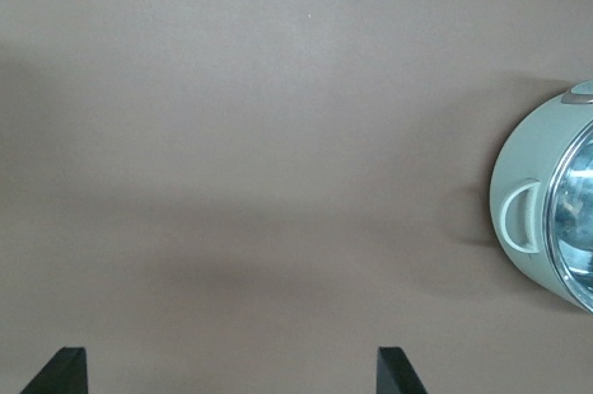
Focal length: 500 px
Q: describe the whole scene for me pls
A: A plain grey-beige surface fills most of the view, with soft shadows across it. A pale mint-green round appliance or pot with a clear lid is partly cut off at the right edge. Two dark gripper fingers poke in at the bottom.
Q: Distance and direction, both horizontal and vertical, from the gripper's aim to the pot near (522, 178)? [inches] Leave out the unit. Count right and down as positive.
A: +10.8, -1.0
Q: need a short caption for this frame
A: Pale green lidded pot beside open gripper
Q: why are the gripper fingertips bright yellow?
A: They aren't, they're dark grey or black.
